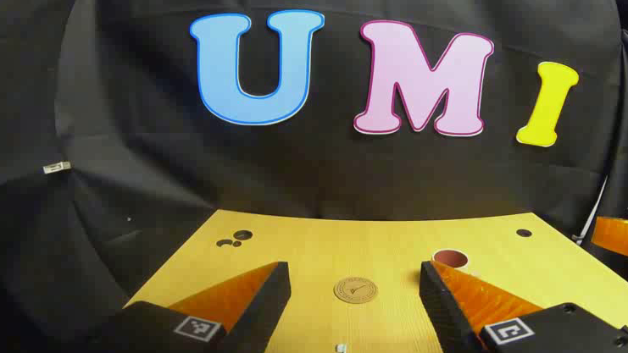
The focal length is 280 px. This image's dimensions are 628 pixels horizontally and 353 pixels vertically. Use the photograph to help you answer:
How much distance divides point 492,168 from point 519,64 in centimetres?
34.9

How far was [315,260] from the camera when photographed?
621 millimetres

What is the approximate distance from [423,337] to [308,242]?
39.7 centimetres

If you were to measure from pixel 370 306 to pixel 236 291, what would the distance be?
1.426 feet

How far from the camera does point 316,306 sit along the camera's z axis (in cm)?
47.4

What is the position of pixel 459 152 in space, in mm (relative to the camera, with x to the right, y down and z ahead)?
(389, -66, 651)

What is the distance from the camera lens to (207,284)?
1.712 feet

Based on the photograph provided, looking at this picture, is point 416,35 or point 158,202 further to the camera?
point 158,202

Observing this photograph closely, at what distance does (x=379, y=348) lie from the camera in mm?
363

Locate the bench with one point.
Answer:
[580, 292]

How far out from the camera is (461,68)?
54.2 centimetres

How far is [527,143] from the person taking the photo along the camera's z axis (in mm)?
604

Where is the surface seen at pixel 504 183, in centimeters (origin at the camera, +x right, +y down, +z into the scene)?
(57.2, 4.0, 67.8)

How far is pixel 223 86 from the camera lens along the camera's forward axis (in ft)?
1.965

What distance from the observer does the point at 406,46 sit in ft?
1.749

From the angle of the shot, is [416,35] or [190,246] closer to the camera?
[416,35]

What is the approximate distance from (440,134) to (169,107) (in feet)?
2.369

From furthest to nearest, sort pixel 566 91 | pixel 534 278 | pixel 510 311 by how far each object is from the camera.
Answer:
pixel 566 91
pixel 534 278
pixel 510 311
